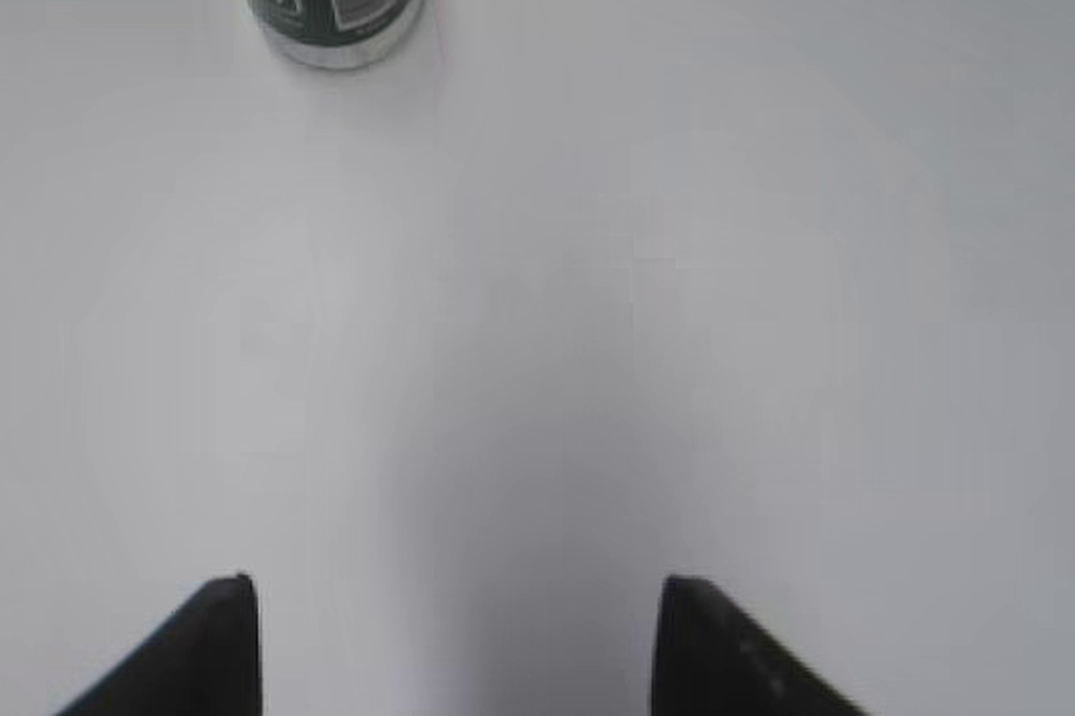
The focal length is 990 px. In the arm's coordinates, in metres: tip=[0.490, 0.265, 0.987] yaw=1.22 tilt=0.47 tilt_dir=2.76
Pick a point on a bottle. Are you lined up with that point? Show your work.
Bottle: pixel (337, 1)
Going straight down, the gripper lands at: (439, 559)
Offset right in the image: about -0.032 m
Offset up in the image: about 0.167 m
Image right, in the arm's axes = (cos(yaw), sin(yaw)) = (cos(1.22), sin(1.22)) = (0.344, 0.939)
Image up, in the arm's axes = (-sin(yaw), cos(yaw)) = (-0.939, 0.344)
Move = offset right * image right + offset up * image up = -0.032 * (0.344, 0.939) + 0.167 * (-0.939, 0.344) = (-0.168, 0.027) m
Goal = tip + move = (0.490, 0.265) + (-0.168, 0.027) = (0.322, 0.292) m
Length of the move = sqrt((-0.168)^2 + 0.027^2) = 0.170 m
Lined up (within 0.02 m)? 0.170 >= 0.02, so no
